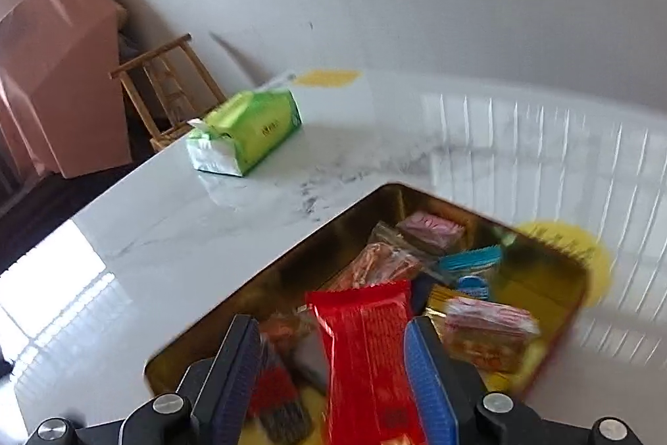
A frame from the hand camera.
Measured along its longest side, the green tissue pack at [239, 132] is about sixteen centimetres.
The estimated depth of the round yellow sticker at [571, 239] from the camera is twenty-nine centimetres.
The green tissue pack at [239, 132] is at a depth of forty-eight centimetres.
